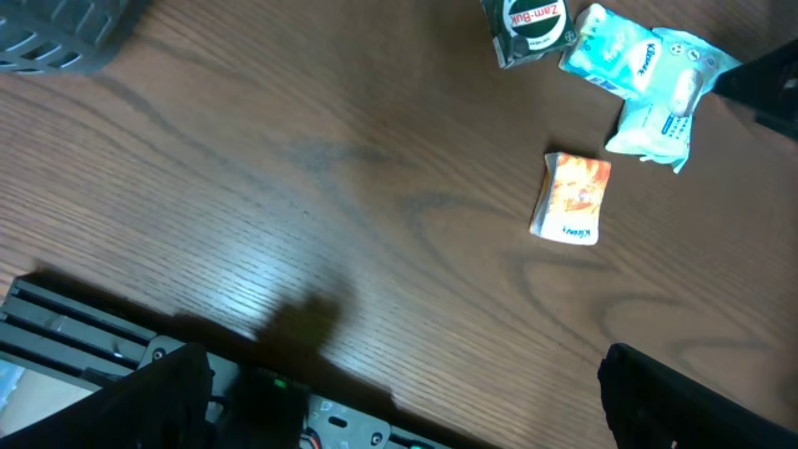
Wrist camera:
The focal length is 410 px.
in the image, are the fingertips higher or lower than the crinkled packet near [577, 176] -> lower
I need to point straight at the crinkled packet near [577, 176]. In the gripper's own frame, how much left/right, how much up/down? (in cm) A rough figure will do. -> right 15, then down 4
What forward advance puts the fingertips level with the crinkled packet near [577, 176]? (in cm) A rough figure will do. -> 25
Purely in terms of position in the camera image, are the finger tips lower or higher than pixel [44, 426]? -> higher
